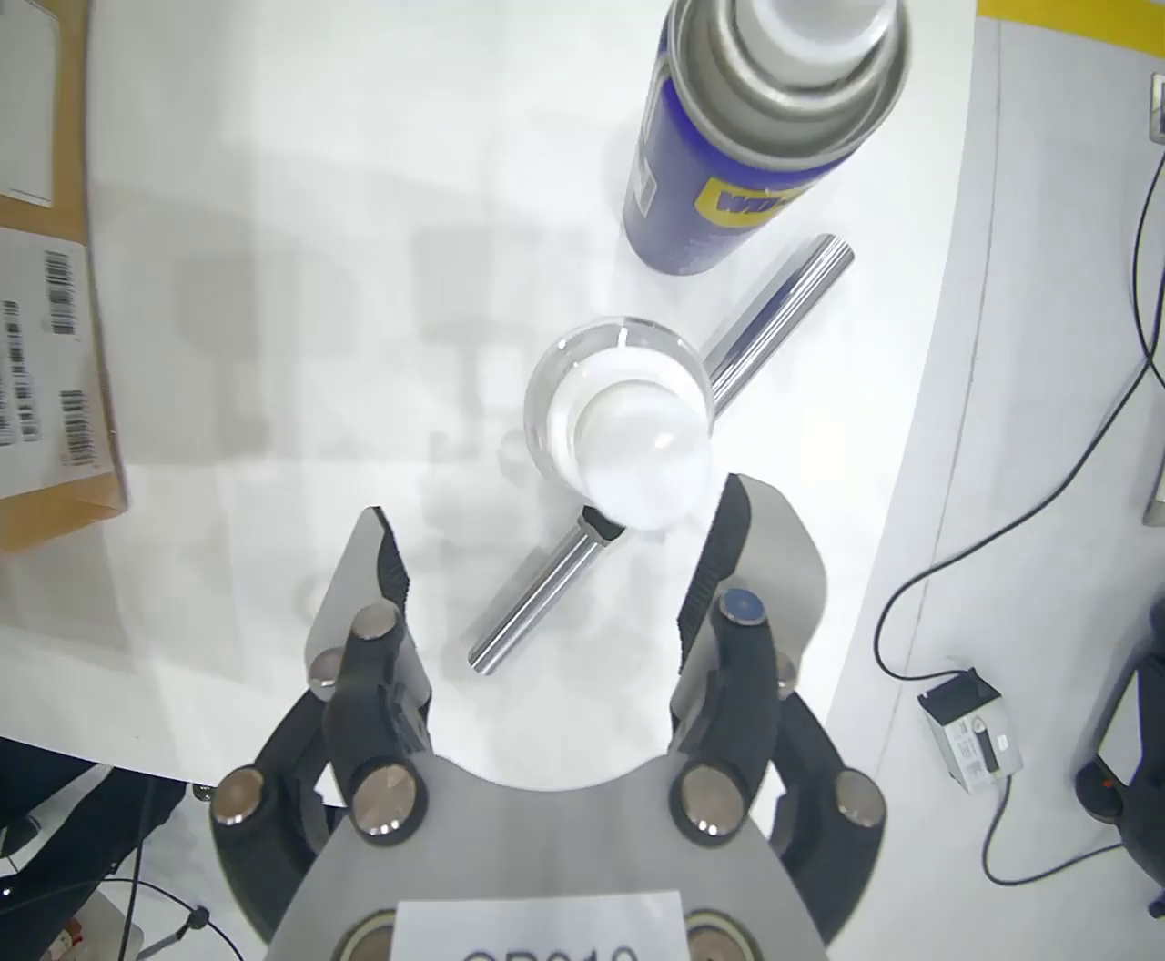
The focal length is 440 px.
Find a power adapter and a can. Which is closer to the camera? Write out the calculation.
Power adapter: at (968, 719), depth: about 77.5 cm
Can: at (730, 145), depth: about 7.5 cm
Comparison: 7.5 < 77.5
Closer: can
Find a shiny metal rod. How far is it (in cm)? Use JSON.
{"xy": [811, 271], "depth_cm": 15.6}
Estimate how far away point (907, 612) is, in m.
0.819
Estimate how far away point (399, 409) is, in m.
0.188
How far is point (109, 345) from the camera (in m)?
0.186
